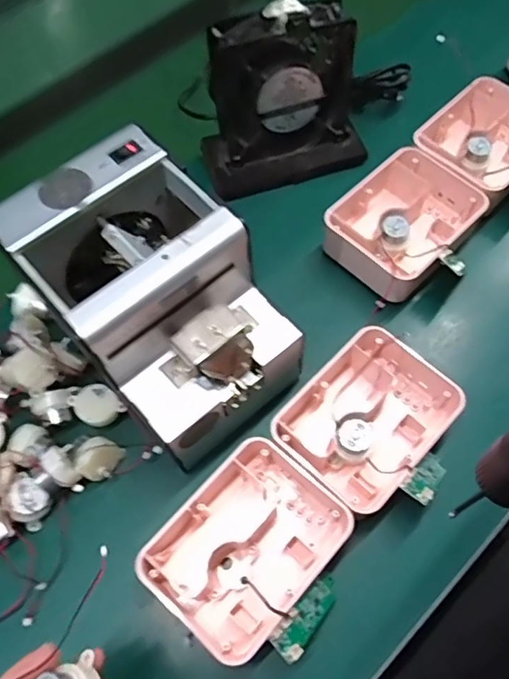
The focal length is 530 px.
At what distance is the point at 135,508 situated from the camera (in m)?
0.421

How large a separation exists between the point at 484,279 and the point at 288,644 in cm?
35.7

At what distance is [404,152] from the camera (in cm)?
50.5

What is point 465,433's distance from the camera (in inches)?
16.69

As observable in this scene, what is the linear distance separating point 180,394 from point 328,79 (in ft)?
1.079

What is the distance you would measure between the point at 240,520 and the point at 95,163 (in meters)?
0.272

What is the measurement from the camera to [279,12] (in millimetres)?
438

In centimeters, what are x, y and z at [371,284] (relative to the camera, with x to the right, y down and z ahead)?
(10.5, -4.8, 47.0)

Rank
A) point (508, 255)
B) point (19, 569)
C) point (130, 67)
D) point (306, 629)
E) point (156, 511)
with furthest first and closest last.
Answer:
1. point (130, 67)
2. point (508, 255)
3. point (156, 511)
4. point (19, 569)
5. point (306, 629)

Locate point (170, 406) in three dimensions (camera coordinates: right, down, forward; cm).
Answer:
(-5.7, 4.6, 35.8)

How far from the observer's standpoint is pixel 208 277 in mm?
348

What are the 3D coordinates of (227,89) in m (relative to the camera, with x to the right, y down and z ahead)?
(-0.022, -0.217, 0.485)

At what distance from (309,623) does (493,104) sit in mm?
514

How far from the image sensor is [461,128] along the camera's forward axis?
0.557m

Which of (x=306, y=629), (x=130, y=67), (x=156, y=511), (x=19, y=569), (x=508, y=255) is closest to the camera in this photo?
(x=306, y=629)

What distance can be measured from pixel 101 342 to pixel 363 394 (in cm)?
23.5

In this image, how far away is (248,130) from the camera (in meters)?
0.508

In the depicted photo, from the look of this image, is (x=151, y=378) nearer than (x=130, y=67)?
Yes

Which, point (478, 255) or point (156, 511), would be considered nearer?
point (156, 511)

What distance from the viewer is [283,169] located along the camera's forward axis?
0.545 meters

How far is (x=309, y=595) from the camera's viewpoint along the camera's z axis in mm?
354

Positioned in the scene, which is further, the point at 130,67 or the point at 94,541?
the point at 130,67

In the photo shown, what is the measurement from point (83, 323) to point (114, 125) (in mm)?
513
